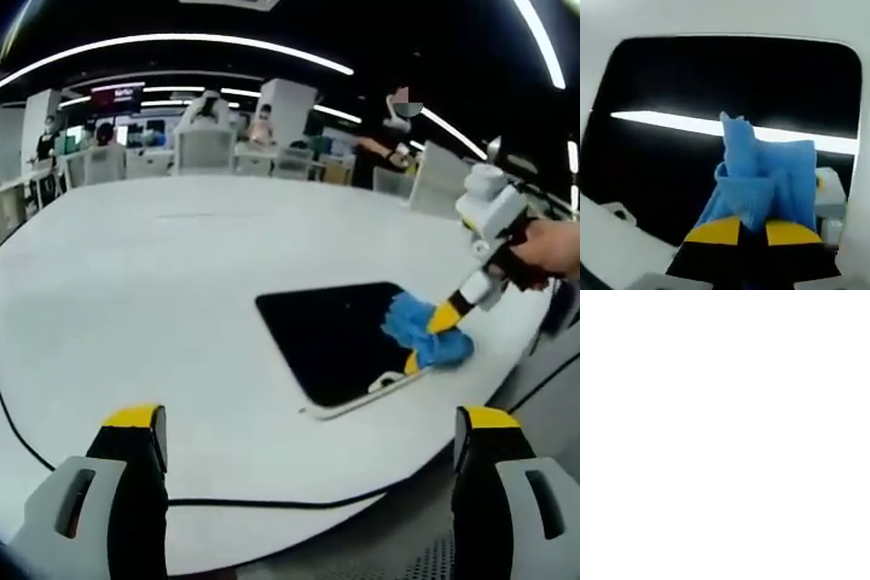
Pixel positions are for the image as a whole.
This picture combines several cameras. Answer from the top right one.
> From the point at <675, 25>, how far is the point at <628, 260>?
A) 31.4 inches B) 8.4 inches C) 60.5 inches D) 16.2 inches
B
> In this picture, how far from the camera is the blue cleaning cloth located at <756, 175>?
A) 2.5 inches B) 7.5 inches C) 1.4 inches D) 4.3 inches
D
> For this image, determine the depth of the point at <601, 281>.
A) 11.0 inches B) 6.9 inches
B
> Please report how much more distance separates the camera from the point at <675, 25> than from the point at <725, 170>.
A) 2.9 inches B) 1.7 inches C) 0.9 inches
A
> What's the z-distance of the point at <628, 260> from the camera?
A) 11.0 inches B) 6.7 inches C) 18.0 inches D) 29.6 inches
B
